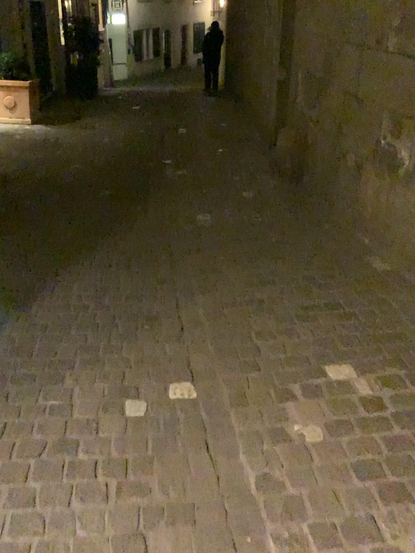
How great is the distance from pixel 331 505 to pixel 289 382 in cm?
66

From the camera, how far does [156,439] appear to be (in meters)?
2.19

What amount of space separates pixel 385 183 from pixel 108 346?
1.85 metres

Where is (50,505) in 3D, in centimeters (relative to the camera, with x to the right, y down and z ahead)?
(-45, 66, 188)

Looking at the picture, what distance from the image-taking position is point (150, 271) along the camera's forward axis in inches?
139

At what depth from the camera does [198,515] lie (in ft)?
6.16

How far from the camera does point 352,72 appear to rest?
4.02 meters

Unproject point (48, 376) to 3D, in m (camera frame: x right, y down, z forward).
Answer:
(-0.62, 0.39, 2.51)

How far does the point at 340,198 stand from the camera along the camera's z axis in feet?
14.3

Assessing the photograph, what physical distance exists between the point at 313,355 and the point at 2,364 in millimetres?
1267

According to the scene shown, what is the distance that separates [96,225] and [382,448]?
2623mm

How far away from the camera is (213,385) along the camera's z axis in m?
2.51

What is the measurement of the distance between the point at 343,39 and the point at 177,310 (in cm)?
225

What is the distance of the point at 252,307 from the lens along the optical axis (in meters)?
3.13

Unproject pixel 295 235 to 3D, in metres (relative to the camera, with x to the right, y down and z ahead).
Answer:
(0.55, -0.26, 4.04)

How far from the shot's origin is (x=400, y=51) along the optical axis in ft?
11.0

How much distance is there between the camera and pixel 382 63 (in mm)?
3576

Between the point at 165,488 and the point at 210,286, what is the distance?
59.7 inches
